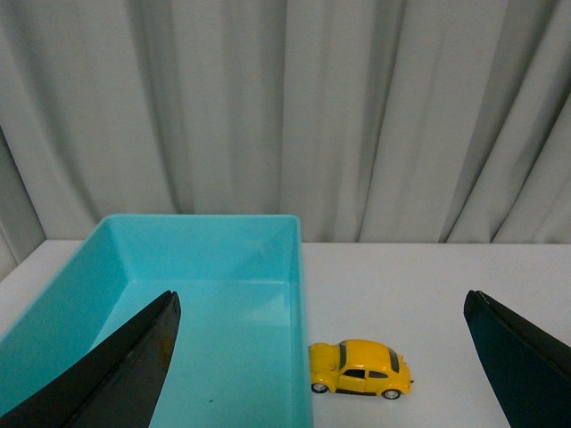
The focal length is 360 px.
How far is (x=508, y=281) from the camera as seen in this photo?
51.0 cm

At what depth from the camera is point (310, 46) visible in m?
0.403

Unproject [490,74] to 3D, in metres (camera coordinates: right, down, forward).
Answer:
(0.251, -0.177, 0.432)

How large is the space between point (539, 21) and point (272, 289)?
450mm

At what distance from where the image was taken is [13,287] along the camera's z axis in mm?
483

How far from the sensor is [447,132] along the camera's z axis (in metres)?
0.455

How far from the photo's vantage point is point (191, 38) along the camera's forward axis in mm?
397

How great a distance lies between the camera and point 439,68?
40.9 centimetres

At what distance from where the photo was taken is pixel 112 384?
68 mm

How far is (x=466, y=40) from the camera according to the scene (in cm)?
39.4

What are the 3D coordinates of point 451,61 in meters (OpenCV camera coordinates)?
(0.191, -0.180, 0.405)

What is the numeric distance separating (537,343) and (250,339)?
1.192ft

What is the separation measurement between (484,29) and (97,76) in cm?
44.7

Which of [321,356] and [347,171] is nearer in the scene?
[321,356]

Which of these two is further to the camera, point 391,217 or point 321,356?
point 391,217

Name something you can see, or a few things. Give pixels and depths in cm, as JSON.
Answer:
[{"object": "toy", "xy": [361, 367], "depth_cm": 33.5}]

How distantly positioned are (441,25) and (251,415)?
0.447 metres
